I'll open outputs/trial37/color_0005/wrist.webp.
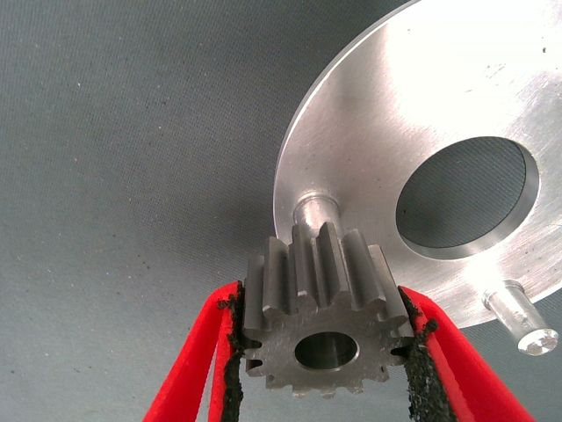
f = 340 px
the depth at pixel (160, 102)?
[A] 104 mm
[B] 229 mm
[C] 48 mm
A
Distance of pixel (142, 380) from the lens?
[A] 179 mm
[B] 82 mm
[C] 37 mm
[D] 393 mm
A
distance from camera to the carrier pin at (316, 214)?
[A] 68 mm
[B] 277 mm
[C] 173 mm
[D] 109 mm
D
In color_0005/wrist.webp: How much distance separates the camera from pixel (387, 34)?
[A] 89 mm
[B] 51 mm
A
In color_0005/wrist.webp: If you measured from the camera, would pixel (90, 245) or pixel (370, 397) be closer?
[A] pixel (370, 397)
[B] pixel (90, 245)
B
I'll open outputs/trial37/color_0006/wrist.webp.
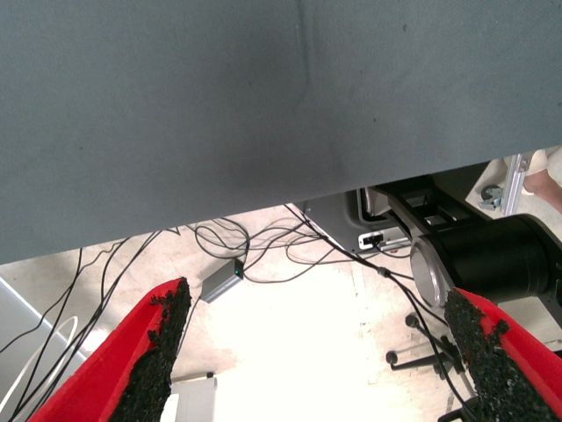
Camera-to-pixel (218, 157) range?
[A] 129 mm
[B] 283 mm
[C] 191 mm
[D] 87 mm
C
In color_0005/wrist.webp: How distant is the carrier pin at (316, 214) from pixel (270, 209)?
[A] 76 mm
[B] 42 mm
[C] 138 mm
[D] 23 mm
D
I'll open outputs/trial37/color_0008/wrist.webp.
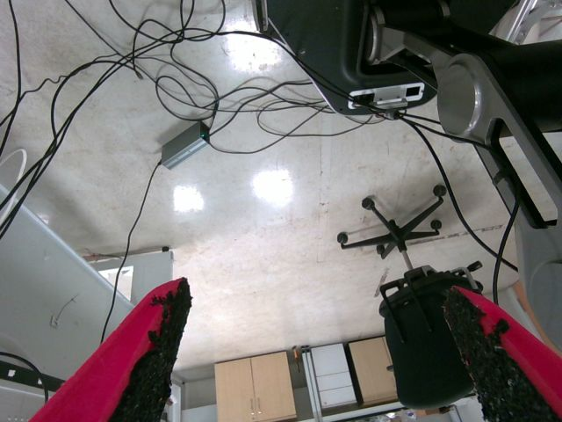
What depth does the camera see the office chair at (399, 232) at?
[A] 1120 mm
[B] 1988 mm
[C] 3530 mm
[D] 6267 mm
B
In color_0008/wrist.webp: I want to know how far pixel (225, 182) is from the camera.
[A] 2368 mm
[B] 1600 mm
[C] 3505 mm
B
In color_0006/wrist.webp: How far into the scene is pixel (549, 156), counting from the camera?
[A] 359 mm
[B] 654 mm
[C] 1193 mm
C
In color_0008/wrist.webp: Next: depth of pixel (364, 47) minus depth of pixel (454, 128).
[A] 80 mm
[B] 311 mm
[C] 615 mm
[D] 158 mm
B
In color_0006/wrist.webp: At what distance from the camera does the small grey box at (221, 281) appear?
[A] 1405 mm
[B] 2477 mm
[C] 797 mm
A
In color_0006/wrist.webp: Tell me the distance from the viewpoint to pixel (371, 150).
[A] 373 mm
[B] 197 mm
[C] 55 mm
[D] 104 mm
B
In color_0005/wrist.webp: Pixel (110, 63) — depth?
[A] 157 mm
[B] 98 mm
B
